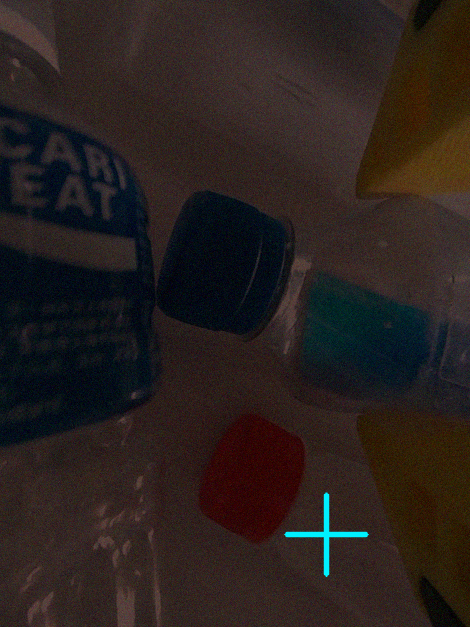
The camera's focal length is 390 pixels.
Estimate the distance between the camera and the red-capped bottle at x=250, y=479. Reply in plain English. About 9.4 centimetres.
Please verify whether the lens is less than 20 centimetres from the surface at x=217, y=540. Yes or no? Yes
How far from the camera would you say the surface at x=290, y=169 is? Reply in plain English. Roughly 13.4 centimetres.
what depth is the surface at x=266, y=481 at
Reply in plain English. The surface at x=266, y=481 sits about 9.5 centimetres away.
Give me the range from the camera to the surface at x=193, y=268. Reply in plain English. Depth: 8.6 centimetres.
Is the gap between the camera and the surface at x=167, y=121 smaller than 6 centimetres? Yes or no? No
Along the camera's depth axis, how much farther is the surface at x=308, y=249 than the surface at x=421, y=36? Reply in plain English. Something like 3.4 centimetres.
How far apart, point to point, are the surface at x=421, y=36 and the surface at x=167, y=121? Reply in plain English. Around 8.0 centimetres, point to point.
